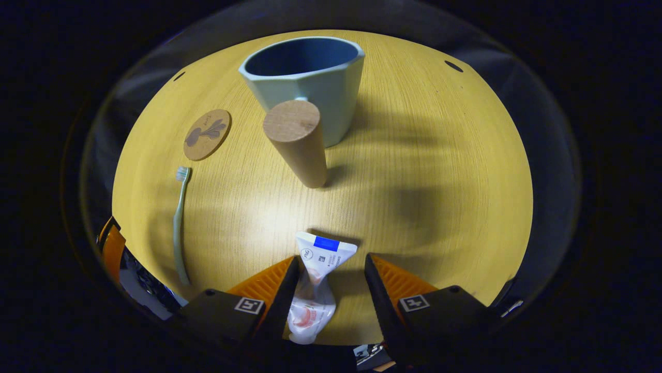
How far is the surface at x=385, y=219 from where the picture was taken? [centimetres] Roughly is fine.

14 centimetres.

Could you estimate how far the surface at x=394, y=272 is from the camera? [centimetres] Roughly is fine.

Estimated at 10 centimetres.

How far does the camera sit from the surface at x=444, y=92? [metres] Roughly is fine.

Looks like 0.16 metres.

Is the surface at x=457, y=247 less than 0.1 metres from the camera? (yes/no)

No

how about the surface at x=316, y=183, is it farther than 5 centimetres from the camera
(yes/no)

Yes

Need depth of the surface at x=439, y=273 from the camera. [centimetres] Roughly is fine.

About 12 centimetres.

